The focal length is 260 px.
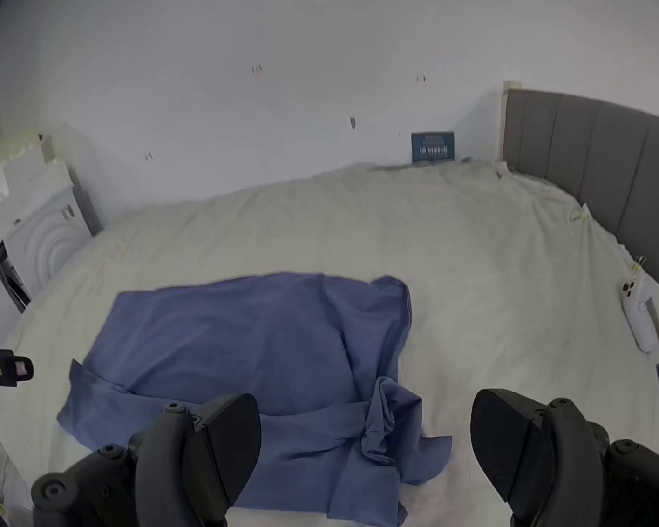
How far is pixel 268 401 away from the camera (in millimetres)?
278

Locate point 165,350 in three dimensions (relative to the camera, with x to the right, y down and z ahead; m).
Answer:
(-0.270, 0.136, 0.367)

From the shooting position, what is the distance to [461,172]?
0.738 metres

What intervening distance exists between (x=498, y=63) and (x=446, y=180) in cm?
61.3

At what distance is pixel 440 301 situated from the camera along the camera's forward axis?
0.345m

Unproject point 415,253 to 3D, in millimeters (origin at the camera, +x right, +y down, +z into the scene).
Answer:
(147, -18, 440)

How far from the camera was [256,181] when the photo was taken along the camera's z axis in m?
1.088

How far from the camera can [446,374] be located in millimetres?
262

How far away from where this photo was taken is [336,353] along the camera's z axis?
0.290 m

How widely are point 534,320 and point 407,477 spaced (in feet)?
0.845

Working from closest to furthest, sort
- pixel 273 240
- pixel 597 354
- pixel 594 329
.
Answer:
1. pixel 597 354
2. pixel 594 329
3. pixel 273 240

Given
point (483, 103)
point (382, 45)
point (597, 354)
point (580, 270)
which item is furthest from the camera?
point (483, 103)

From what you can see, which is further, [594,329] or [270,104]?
[270,104]

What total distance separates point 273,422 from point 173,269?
0.471 meters

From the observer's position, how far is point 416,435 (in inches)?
7.55

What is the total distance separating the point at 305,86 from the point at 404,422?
105.2 cm

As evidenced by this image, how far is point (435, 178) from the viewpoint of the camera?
734mm

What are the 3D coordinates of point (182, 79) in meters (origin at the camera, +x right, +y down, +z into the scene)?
(-0.647, -0.761, 0.840)

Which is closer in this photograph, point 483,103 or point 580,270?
point 580,270

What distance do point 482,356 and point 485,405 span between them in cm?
22.1

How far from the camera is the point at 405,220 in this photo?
1.757 ft

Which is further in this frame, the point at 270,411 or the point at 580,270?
the point at 580,270

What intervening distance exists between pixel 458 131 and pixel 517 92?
0.296 meters
